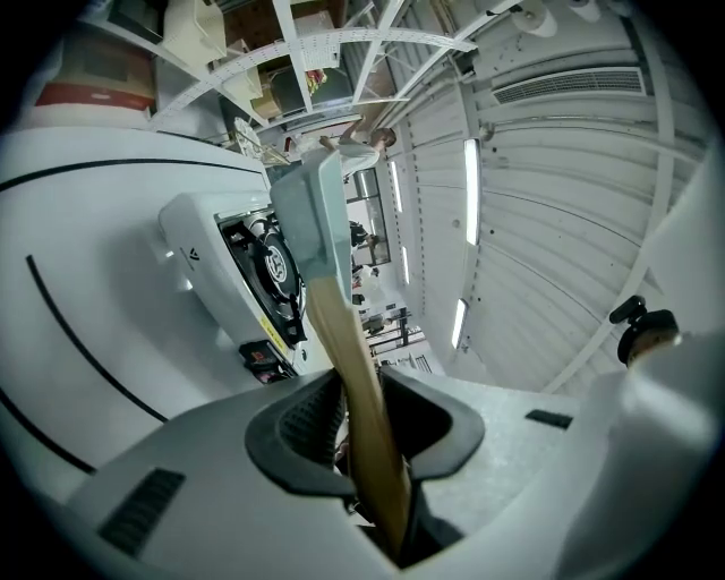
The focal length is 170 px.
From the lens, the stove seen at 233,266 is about 19 centimetres away.
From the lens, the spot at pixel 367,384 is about 8 centimetres away.
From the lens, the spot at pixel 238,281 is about 19 centimetres away.
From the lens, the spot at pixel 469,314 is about 297 centimetres away.
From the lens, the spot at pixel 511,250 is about 170 centimetres away.
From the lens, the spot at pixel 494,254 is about 201 centimetres away.
